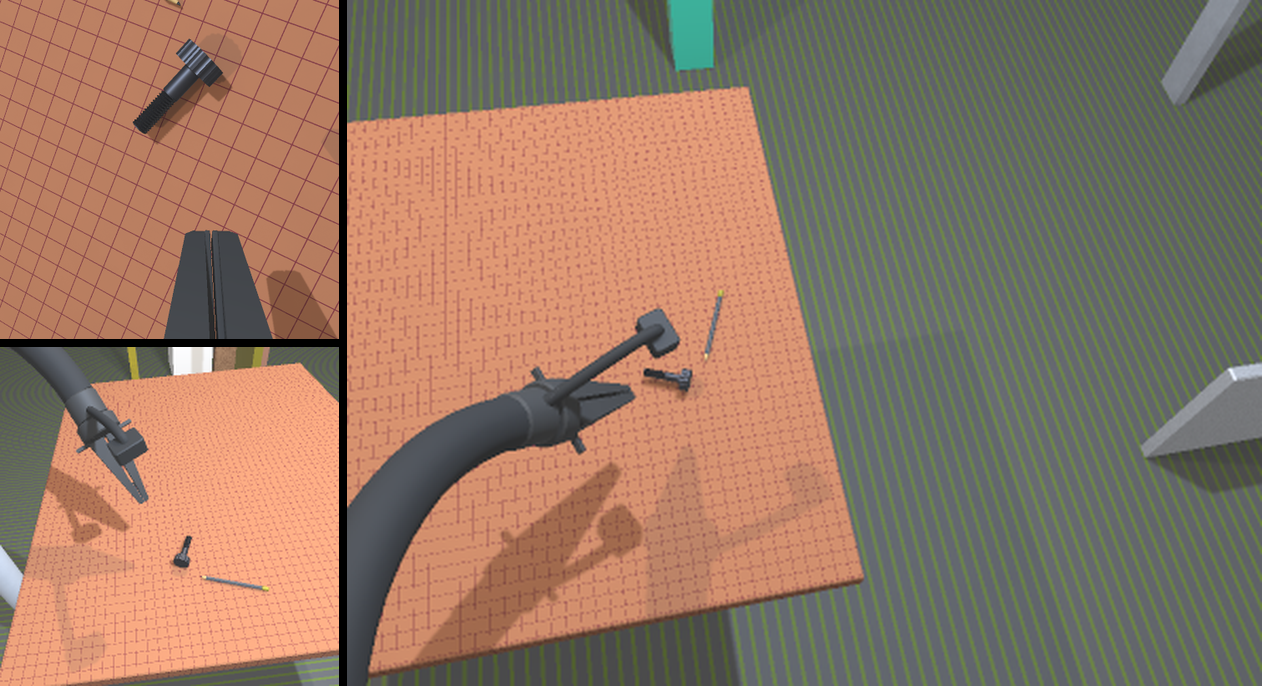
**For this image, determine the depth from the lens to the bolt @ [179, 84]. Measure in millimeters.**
215 mm

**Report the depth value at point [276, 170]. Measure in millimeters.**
223 mm

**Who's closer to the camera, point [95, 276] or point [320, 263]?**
point [320, 263]

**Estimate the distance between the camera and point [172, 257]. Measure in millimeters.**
246 mm

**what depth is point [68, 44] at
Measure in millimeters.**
255 mm

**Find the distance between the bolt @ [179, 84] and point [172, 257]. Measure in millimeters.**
116 mm

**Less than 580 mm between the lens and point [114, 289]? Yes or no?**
yes

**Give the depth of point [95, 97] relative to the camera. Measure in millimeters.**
253 mm

